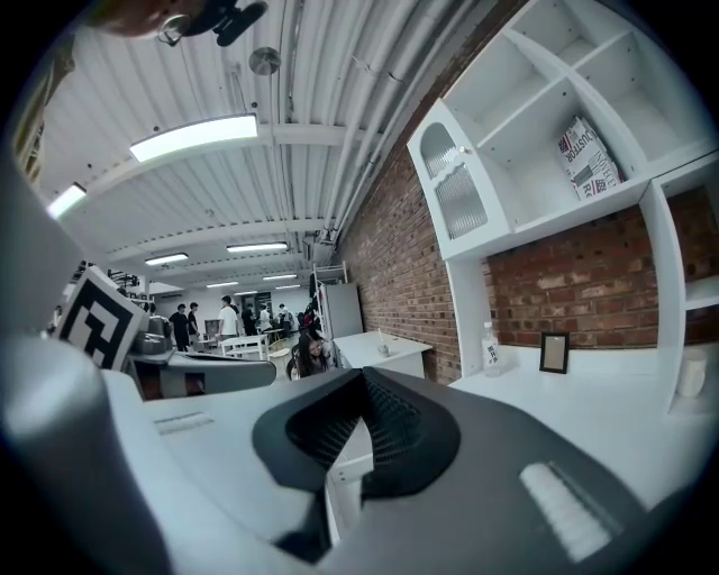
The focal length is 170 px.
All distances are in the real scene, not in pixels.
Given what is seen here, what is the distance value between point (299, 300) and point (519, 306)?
413.3 centimetres

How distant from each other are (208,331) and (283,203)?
5.02 m

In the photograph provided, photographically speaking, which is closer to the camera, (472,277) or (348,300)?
(472,277)

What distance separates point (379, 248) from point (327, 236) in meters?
1.58

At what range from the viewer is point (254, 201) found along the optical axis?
2150 mm

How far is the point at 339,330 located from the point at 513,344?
211.0 cm

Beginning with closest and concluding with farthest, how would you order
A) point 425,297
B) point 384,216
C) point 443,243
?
point 443,243
point 425,297
point 384,216

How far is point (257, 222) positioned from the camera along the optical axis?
2.70 metres

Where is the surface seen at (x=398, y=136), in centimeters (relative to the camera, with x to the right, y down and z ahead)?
(31.6, -130.2, 117.4)

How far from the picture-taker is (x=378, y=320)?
2.10m

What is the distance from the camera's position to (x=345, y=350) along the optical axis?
4.756ft

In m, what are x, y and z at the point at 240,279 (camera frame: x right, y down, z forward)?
(-3.099, -0.182, 3.817)

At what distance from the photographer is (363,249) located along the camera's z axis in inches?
90.12

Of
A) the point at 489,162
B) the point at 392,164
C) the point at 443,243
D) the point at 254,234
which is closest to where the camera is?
the point at 489,162

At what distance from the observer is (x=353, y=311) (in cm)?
251.8

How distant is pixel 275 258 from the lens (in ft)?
12.42

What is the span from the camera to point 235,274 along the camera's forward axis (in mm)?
3765

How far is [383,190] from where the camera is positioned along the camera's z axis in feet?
5.19

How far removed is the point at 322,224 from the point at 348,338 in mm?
2195

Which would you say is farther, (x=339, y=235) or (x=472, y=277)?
(x=339, y=235)

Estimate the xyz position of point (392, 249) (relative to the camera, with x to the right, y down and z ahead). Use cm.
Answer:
(29.2, -34.4, 157.1)

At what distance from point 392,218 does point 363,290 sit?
1222 millimetres

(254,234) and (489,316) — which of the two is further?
(254,234)
